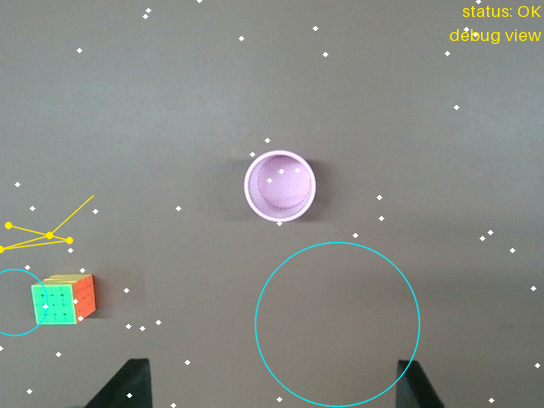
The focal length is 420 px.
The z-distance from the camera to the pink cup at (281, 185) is 61cm.
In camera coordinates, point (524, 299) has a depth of 61cm.
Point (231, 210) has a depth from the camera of 63cm.
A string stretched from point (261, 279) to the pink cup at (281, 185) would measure 15cm.
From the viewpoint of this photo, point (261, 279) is 64cm away.
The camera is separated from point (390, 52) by 59cm.
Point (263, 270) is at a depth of 64cm.
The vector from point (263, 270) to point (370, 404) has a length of 28cm.
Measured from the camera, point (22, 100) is 64cm away.
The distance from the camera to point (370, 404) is 65cm.
